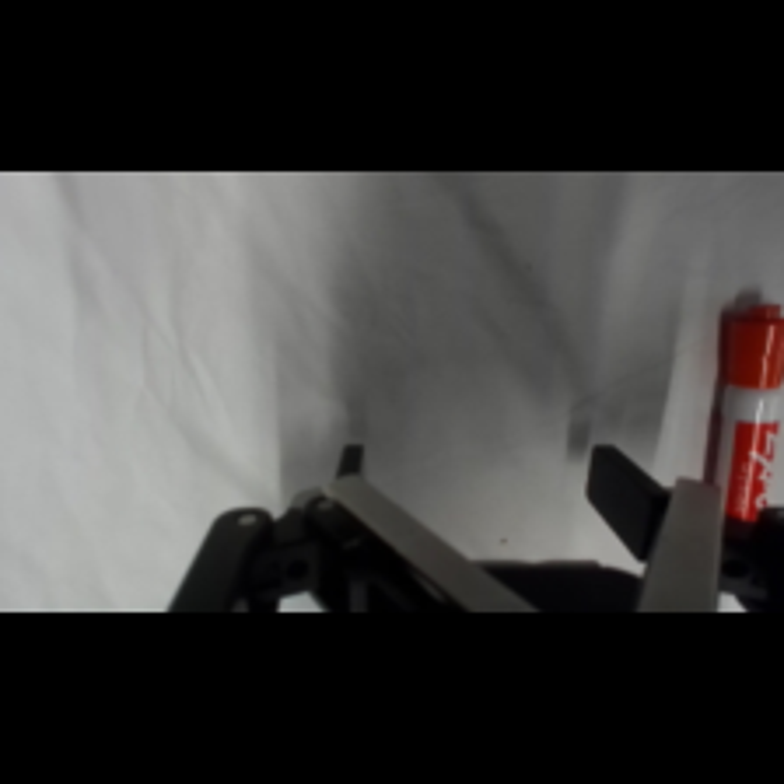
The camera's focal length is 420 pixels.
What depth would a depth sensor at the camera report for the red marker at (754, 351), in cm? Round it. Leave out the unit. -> 15
